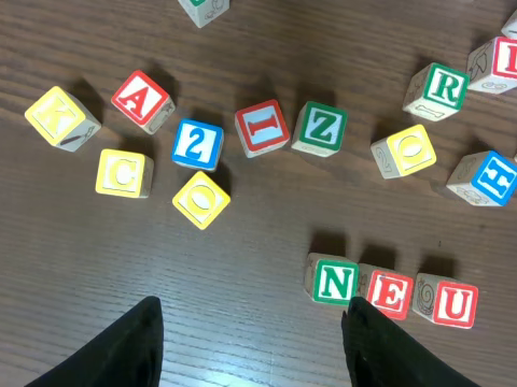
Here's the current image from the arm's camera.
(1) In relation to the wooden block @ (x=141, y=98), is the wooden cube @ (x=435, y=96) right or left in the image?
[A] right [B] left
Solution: [A] right
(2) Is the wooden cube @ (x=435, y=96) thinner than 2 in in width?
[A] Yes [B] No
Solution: [A] Yes
